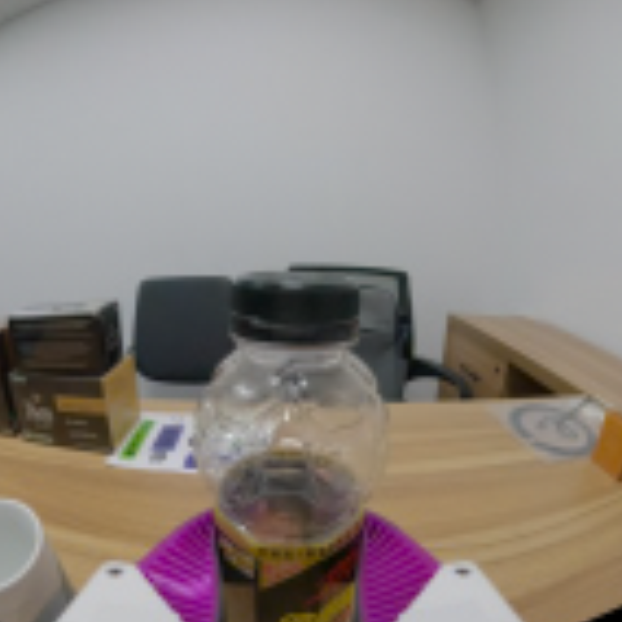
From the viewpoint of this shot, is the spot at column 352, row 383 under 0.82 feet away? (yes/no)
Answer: Yes.
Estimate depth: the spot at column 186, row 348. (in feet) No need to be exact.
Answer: 4 feet.
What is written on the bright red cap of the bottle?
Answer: The cap of the bottle is not bright red; it is black.
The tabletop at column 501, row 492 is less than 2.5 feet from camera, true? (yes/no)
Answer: Yes.
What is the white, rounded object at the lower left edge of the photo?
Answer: A cup or mug
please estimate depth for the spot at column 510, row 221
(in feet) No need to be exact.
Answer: 5 feet.
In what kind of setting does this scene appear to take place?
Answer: The scene appears to take place in an office with plain, light-coloured walls.
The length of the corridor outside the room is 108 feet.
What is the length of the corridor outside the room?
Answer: The corridor outside the room is 108 feet long.
